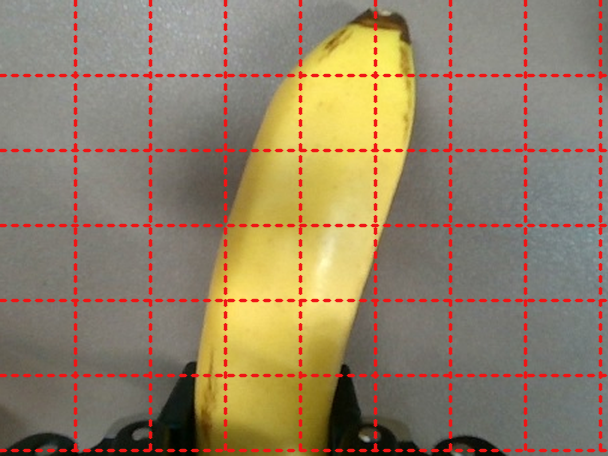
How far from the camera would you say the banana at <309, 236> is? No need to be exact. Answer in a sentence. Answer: The banana at <309, 236> sits about 0.12 m away.
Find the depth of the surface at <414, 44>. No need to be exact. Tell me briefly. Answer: 0.14 m from the camera.
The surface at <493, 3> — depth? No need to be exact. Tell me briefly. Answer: Approximately 0.14 m.
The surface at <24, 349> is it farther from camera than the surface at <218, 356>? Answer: Yes.
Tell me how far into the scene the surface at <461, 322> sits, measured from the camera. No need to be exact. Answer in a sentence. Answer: Its depth is about 0.16 m.
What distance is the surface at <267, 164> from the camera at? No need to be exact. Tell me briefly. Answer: About 0.12 m from the camera.
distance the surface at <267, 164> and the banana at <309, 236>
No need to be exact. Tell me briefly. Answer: About 0.02 m, straight-line.
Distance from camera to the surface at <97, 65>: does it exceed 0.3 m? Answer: No.
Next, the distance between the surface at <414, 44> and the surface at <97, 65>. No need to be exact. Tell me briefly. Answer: 0.09 m
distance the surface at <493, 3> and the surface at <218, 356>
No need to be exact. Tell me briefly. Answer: Just about 0.12 m.
